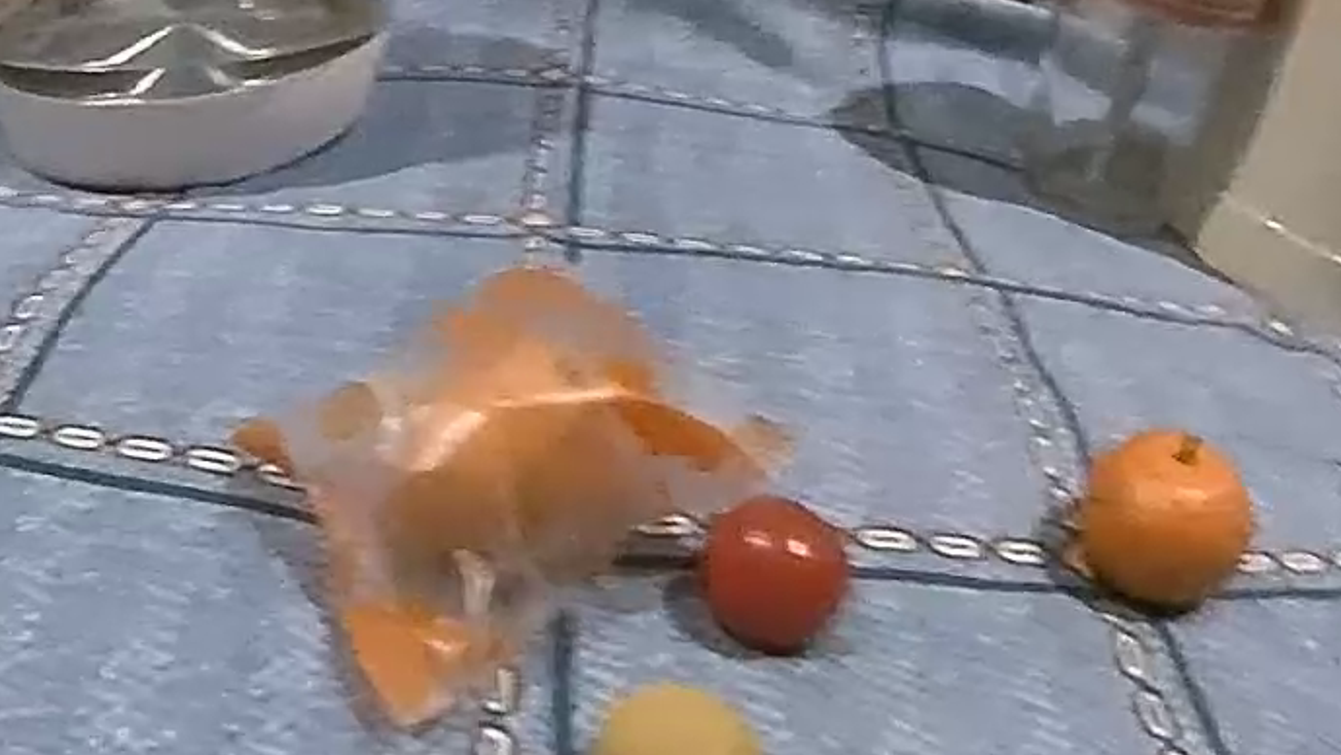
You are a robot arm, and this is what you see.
> Suppose the frame were flipped horizontally; would the mandarin at column 1168, row 520 then be rightward of the small tomato at column 779, row 573? Return JSON.
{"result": "no"}
> If the small tomato at column 779, row 573 were stacked directly on top of the mandarin at column 1168, row 520, which way would the small tomato at column 779, row 573 have to shift sideways in the image: right or left? Return JSON.
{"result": "right"}
